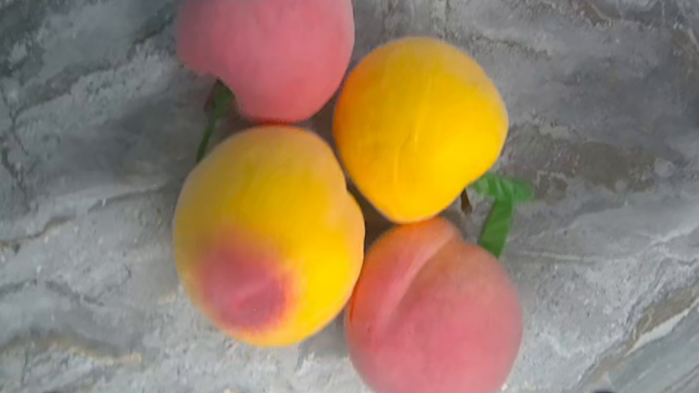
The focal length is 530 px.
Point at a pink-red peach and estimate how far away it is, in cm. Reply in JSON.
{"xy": [434, 311], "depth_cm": 20.6}
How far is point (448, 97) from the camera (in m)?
0.22
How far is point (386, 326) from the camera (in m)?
0.21
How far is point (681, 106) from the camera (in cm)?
35.7
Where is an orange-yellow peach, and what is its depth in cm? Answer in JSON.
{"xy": [265, 215], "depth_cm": 19.1}
